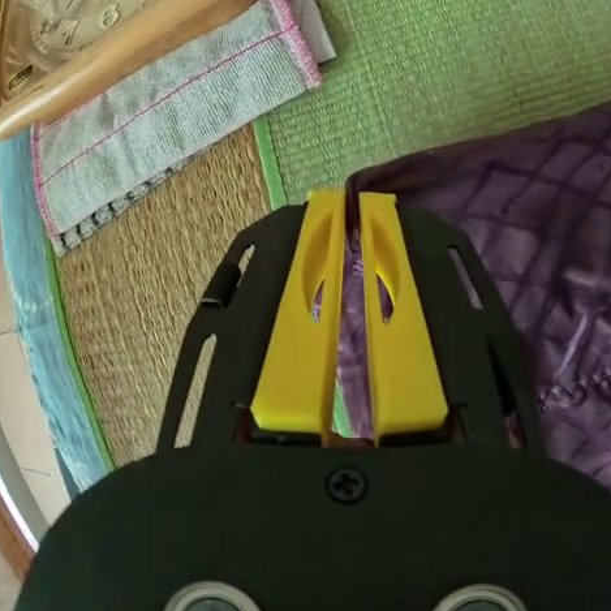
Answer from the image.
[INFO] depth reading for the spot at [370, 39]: 0.308 m.
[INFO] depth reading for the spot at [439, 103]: 0.308 m.
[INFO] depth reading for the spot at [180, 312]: 0.421 m.
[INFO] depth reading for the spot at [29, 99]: 0.320 m.
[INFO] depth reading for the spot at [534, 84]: 0.279 m.
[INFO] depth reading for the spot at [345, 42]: 0.315 m.
